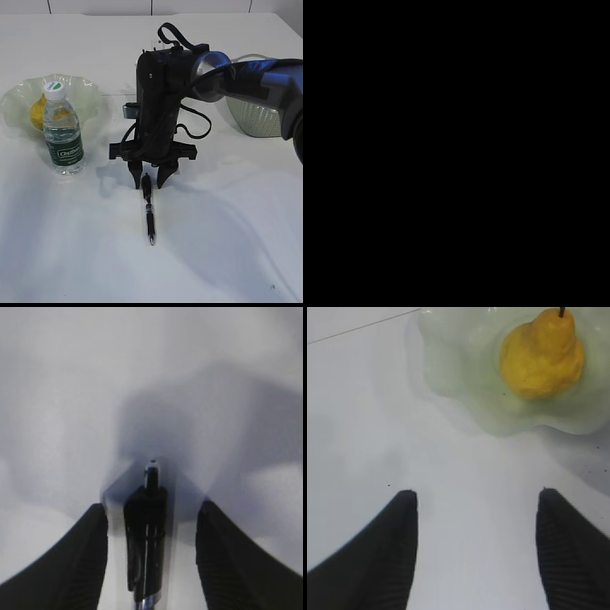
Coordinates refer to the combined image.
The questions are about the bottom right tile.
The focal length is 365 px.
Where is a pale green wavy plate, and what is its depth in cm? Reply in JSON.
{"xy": [455, 357], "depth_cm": 36.4}
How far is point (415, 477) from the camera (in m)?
0.349
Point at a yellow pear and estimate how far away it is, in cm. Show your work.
Position in the image: (543, 353)
Opposite edges: (502, 377), (578, 339)
Apparent size = √((578 − 502)² + (377 − 339)²) = 85 px
True size ≈ 7.1 cm
Depth = focal length × true size / apparent size = 365 × 7.1 / 85 = 30.5 cm
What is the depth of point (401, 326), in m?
0.421
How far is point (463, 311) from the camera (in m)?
0.377
